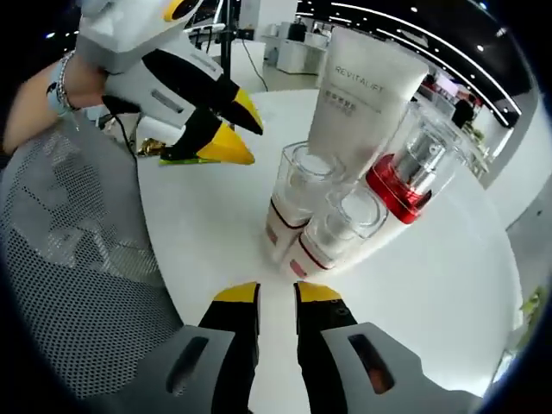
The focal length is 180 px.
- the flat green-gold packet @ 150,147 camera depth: 24.5 centimetres
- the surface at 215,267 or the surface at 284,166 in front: the surface at 284,166
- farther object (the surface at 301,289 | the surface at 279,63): the surface at 279,63
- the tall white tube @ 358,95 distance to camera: 8.0 centimetres
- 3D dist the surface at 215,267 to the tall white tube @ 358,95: 18.2 centimetres
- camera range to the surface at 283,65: 269.0 centimetres
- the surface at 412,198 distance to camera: 7.1 centimetres
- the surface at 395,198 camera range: 7.5 centimetres
